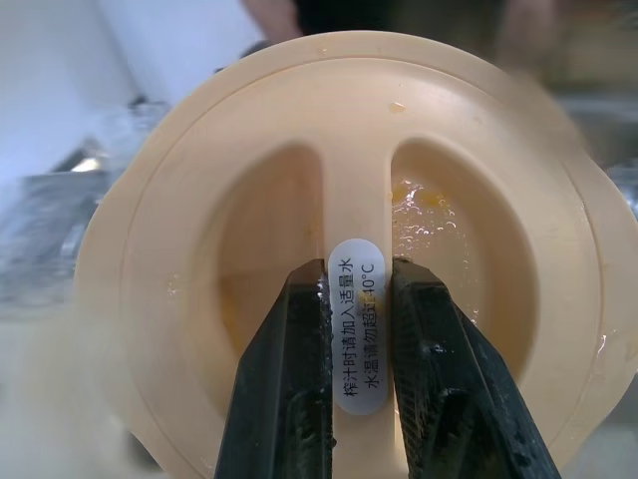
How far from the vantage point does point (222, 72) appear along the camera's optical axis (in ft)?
0.342

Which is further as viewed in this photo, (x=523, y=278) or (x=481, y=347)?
(x=523, y=278)

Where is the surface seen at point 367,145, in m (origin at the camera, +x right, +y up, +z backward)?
(0.012, 0.023, -0.097)

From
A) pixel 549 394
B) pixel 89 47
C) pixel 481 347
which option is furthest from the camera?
pixel 89 47

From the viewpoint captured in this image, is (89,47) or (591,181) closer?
(591,181)

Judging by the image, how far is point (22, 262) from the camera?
468 millimetres

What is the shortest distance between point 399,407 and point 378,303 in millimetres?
22

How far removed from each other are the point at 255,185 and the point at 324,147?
0.068 feet

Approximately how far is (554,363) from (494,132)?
2.39 inches

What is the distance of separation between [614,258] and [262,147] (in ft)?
0.308

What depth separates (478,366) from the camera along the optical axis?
6.4 cm

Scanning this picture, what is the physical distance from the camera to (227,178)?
0.328ft

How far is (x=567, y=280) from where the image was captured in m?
0.098

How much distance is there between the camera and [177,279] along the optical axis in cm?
9.9

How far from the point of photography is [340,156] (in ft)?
0.315

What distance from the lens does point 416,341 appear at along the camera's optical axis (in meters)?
0.069

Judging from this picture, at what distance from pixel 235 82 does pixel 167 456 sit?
0.098 meters

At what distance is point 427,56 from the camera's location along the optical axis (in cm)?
10.4

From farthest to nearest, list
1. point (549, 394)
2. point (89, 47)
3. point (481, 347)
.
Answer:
point (89, 47) → point (549, 394) → point (481, 347)

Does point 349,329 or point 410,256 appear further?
point 410,256

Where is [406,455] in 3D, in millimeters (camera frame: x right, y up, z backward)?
(19, -46, -84)

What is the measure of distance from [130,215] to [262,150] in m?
0.038

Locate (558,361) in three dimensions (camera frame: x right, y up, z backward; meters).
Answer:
(0.059, -0.030, -0.096)
